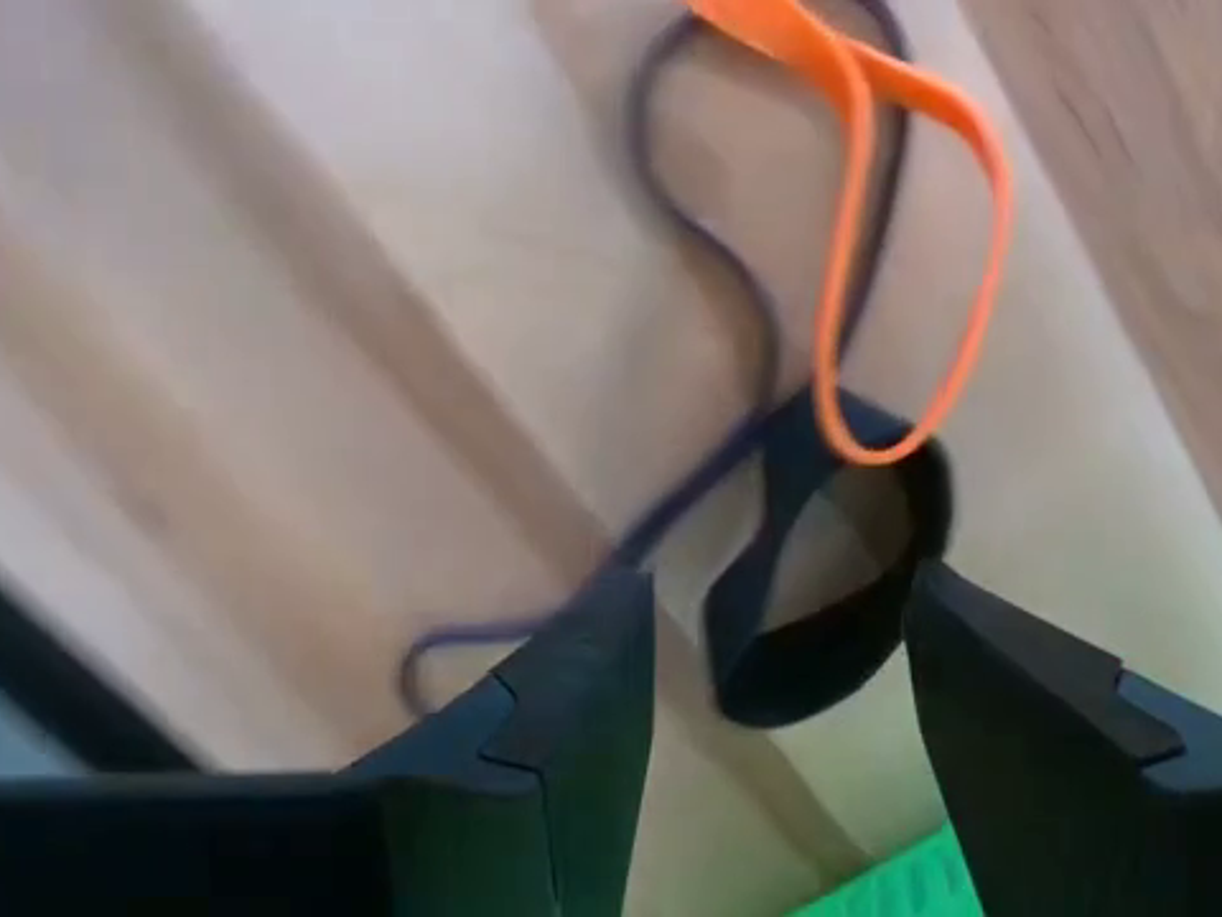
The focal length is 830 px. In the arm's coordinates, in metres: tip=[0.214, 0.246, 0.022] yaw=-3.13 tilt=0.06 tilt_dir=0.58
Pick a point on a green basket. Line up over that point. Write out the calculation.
Green basket: pixel (927, 877)
Going straight down, the gripper lands at: (787, 502)
Error right in the image ≈ 0.028 m
Error up in the image ≈ -0.070 m
Image right, in the arm's axes = (cos(yaw), sin(yaw)) = (cos(-3.13), sin(-3.13)) = (-1.000, -0.012)
Image up, in the arm's axes = (-sin(yaw), cos(yaw)) = (0.012, -1.000)
Move = error right × image right + error up × image up = 0.028 × (-1.000, -0.012) + (-0.070) × (0.012, -1.000) = (-0.029, 0.070) m
New position = tip + move = (0.214, 0.246) + (-0.029, 0.070) = (0.185, 0.316) m
Distance to move = √((-0.029)² + 0.070²) = 0.076 m
Lined up before moving (within 0.02 m)? 0.076 ≥ 0.02, so no
